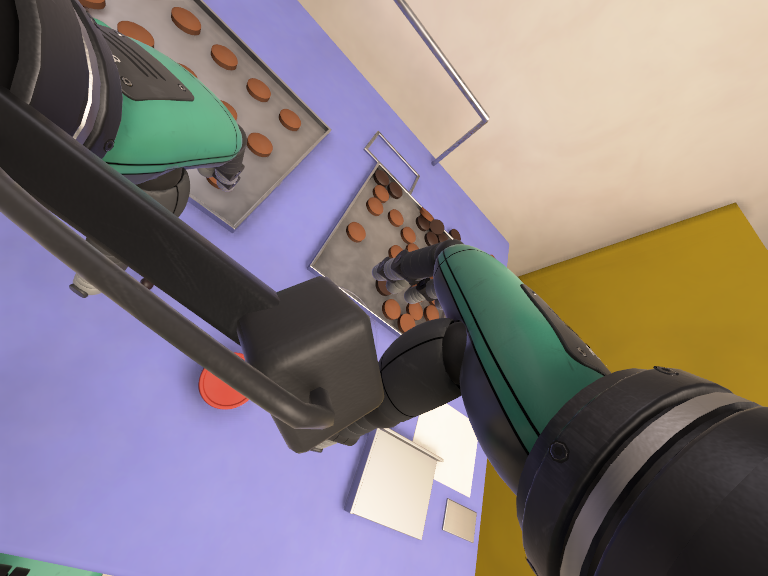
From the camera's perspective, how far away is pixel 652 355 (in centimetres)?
110.3

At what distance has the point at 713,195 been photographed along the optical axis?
3.992 ft

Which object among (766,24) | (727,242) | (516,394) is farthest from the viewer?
(727,242)

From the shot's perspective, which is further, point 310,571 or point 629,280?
point 629,280

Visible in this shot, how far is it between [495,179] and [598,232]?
2.009ft

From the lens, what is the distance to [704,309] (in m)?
1.070

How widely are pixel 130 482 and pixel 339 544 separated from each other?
0.394m

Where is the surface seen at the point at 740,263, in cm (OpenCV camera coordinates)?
(132.9, -9.1, 107.3)

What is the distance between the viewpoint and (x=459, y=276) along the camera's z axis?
4.43 inches

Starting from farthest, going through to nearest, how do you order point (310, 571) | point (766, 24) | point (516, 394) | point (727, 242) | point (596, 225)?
point (596, 225) → point (727, 242) → point (766, 24) → point (310, 571) → point (516, 394)

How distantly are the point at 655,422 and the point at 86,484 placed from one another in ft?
2.071

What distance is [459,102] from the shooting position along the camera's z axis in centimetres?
125.8

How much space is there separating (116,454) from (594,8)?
5.446 ft

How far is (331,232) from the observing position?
777 mm

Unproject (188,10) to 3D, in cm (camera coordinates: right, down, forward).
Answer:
(-49.0, -69.6, 72.2)

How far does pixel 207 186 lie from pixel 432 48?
0.847 m

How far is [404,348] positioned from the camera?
0.104 m

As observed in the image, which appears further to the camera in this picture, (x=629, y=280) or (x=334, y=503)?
(x=629, y=280)

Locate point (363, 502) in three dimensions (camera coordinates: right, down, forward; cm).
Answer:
(-4.5, 46.6, 62.5)

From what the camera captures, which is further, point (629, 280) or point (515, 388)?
point (629, 280)

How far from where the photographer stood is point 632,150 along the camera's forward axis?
118.9 centimetres

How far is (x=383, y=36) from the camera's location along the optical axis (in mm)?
1168

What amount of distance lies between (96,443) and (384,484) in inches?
21.22
